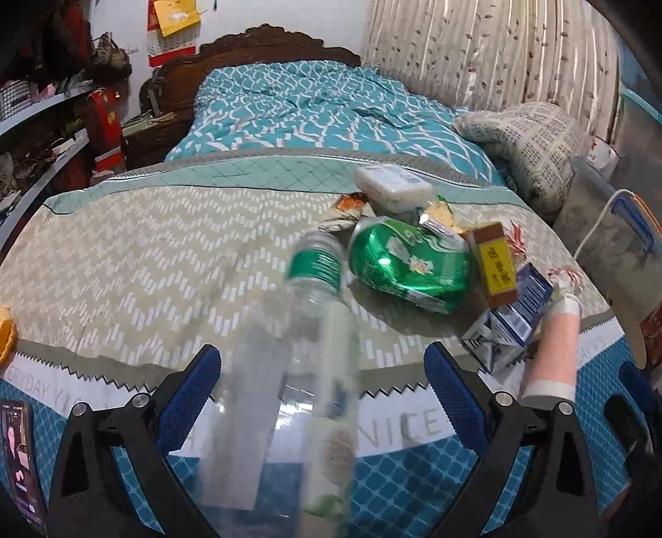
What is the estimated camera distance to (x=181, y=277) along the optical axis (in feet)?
0.688

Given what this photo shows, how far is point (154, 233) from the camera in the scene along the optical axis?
0.249m

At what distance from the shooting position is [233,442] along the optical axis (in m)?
0.125

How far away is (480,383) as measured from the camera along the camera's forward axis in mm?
76

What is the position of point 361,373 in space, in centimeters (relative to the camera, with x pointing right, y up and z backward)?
(2.6, -6.8, -16.9)

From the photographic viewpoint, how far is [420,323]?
0.202m

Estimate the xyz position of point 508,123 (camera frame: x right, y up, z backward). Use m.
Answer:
(0.519, 0.435, -0.472)

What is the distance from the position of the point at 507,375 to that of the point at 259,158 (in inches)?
17.51

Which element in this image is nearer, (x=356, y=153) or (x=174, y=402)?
(x=174, y=402)

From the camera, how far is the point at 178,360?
0.156m

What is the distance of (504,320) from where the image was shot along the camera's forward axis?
148 mm

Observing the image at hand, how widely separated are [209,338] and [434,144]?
27.31 inches

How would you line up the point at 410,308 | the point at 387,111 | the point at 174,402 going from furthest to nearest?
the point at 387,111 > the point at 410,308 > the point at 174,402

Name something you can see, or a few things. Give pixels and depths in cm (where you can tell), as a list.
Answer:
- teal quilt (314, 108): 87.2 cm
- pillow (526, 140)
- blue-white carton (509, 318): 14.8 cm
- phone (20, 455)
- bed (145, 257): 22.1 cm
- clear plastic bottle (306, 331)

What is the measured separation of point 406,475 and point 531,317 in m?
0.149

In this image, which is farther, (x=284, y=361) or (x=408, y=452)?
(x=284, y=361)

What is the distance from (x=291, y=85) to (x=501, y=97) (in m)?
1.246

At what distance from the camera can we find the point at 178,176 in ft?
1.131
